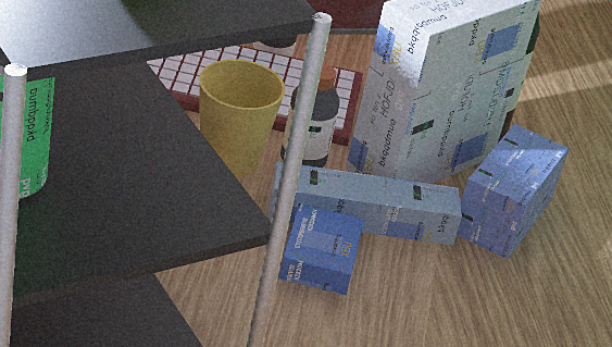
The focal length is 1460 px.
depth of the spot at x=448, y=15
Use centimeters. Leave out the unit.
140

the depth at the spot at x=582, y=114 in centimeters? Leave out the unit.
169

What distance separates the cup near x=238, y=124 from the camera in centimeters? Leave out the unit.
143

